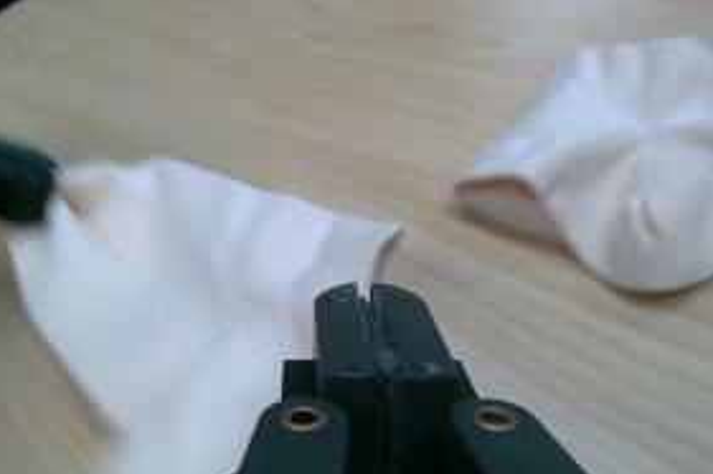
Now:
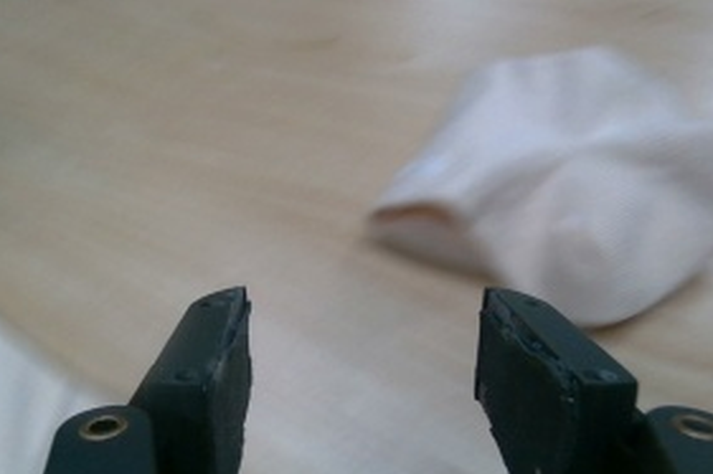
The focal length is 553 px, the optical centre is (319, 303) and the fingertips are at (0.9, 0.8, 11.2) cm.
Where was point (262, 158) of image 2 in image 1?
[363, 133]
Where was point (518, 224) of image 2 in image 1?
[591, 199]
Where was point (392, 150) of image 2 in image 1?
[482, 128]
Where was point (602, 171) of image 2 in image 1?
[675, 153]
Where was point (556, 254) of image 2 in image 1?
[626, 227]
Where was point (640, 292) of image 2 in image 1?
[699, 264]
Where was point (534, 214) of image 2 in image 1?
[607, 190]
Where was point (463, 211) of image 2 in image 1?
[538, 186]
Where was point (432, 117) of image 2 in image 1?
[523, 99]
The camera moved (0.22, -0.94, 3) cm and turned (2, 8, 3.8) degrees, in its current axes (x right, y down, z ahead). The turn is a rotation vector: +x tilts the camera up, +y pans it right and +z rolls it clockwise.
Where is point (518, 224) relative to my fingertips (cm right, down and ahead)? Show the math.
Match in image 1: (591, 199)
Lens distortion: small
With the camera's turn undone = (591, 199) rotated by (-2, -8, -3.8) degrees = (493, 210)
Disparity in x = 493 - 518 = -25 px
Pixels from centre = 493 - 319 = 174 px
Depth = (focal length * move right - pixels from centre * move ahead) / disparity = (553 * 0.22 - 174 * 3) / (-25) = (121.66 - 522) / (-25) = -400.34 / (-25) = 16.0 cm
Right of the camera = (x - centre x) * depth / focal length = (518 - 319) * 16.0 / 553 = 5.8 cm
Down from the camera = (y - centre y) * depth / focal length = (224 - 303) * 16.0 / 553 = -2.3 cm
Offset = (right, down, depth) - fingertips = (5.8, -2.3, 16.0) - (0.9, 0.8, 11.2) = (4.9, -3.1, 4.8) cm
Between the fingers? no
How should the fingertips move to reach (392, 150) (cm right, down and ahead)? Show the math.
Match in image 1: (482, 128)
Lens distortion: small
With the camera's turn undone = (482, 128) rotated by (-2, -8, -3.8) degrees = (389, 146)
Disparity in y = 146 - 150 = -4 px, too small to triangulate
Depth ~ 21.3 cm
Right of the camera = (x - centre x) * depth / focal length = (392 - 319) * 21.3 / 553 = 2.8 cm
Down from the camera = (y - centre y) * depth / focal length = (150 - 303) * 21.3 / 553 = -5.9 cm
Offset = (right, down, depth) - fingertips = (2.8, -5.9, 21.3) - (0.9, 0.8, 11.2) = (1.9, -6.7, 10.1) cm
Between the fingers? no
